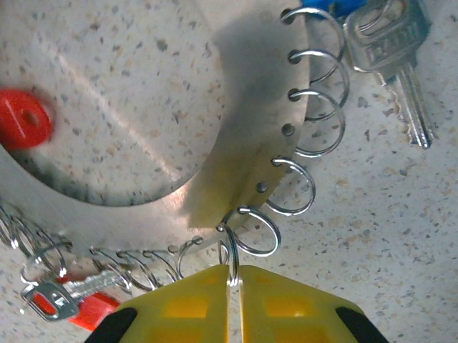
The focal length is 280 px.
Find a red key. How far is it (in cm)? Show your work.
Pixel: (26, 128)
Endpoints: (25, 93), (25, 148)
Apparent span = 148 - 93 = 55 px
Real span ≈ 2.1 cm
Depth = focal length × real span / apparent span = 280 × 2.1 / 55 = 10.7 cm
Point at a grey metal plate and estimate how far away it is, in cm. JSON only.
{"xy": [230, 121], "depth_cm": 9.9}
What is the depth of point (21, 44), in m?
0.096
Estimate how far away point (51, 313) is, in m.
0.133
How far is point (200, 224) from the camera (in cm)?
11.4
